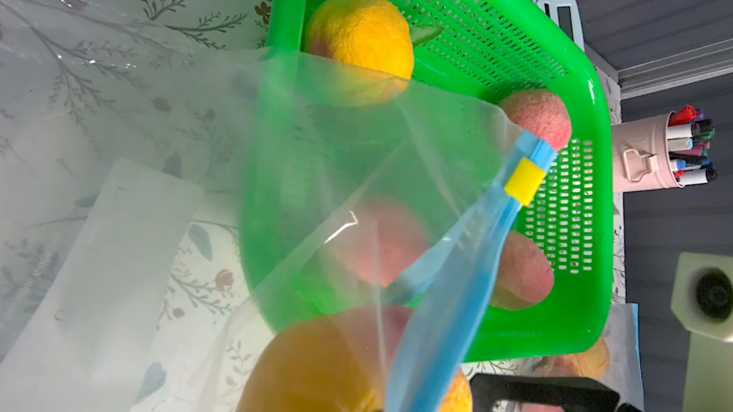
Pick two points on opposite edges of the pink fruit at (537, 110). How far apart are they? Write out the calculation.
Physical span ≈ 6.7 cm
Opposite edges: (512, 94), (571, 132)
Apparent span = √((571 - 512)² + (132 - 94)²) = 70 px
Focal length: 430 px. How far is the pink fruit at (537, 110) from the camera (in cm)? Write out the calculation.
Depth = focal length · physical span / apparent span = 430 · 6.7 / 70 = 41.2 cm
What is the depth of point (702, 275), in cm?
17.1
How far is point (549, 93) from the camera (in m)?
0.414
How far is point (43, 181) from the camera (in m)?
0.210
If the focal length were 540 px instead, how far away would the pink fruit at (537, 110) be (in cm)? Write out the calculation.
Depth = focal length · physical span / apparent span = 540 · 6.7 / 70 = 51.7 cm
